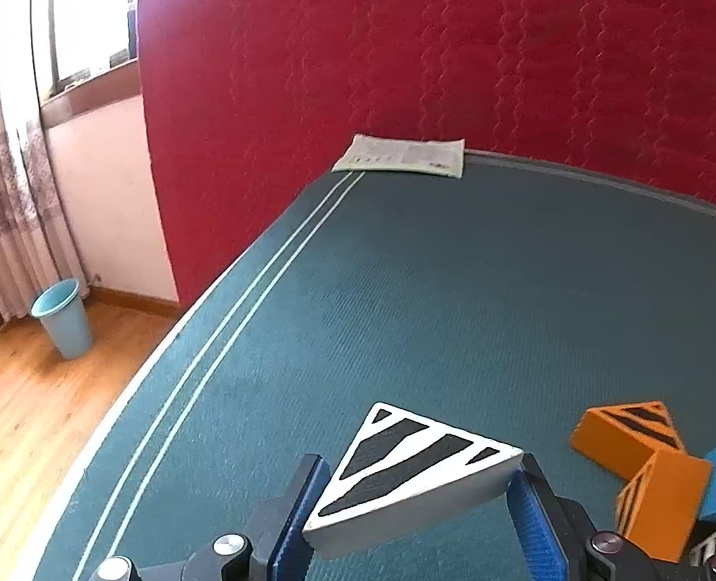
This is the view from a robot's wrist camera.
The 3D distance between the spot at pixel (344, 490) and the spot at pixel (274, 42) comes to 63.3 centimetres.
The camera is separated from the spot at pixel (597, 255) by 30.7 centimetres.
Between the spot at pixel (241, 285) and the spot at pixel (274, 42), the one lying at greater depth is the spot at pixel (274, 42).
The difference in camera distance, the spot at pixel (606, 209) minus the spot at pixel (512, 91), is -9.3 centimetres.
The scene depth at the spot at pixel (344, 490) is 9.0 centimetres.
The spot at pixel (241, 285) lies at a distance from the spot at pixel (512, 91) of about 41.5 centimetres.
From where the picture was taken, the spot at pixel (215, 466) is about 18.2 centimetres away.
